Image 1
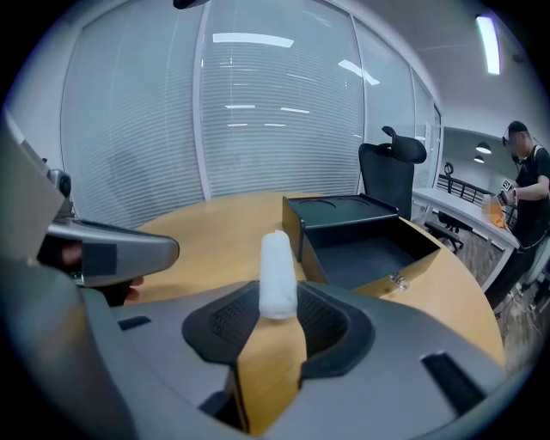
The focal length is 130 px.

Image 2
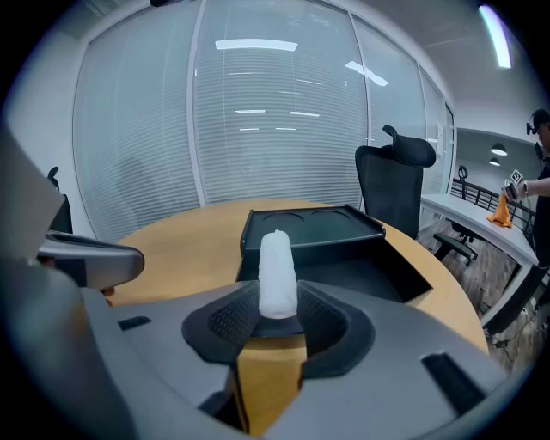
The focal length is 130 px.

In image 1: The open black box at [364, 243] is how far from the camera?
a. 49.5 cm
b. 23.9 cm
b

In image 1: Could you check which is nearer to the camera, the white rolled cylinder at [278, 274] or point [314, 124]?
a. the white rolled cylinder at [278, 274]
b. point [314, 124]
a

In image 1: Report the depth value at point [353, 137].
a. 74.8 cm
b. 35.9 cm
a

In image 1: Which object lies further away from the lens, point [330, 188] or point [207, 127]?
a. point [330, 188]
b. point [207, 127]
a

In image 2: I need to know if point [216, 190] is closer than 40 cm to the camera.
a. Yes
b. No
b

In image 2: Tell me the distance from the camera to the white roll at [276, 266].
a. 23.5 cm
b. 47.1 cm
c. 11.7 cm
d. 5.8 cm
c

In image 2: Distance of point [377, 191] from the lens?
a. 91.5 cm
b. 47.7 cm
b

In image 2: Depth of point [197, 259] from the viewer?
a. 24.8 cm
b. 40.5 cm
a

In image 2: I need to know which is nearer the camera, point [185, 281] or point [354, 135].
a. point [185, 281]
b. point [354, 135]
a

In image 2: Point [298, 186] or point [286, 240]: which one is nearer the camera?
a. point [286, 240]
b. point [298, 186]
a

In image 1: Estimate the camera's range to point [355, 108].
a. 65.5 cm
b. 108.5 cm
a

